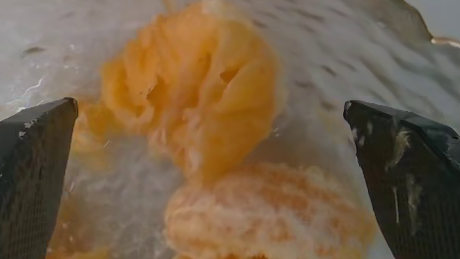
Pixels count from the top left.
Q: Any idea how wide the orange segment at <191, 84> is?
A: 4.8 centimetres.
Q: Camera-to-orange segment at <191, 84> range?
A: 10.8 centimetres.
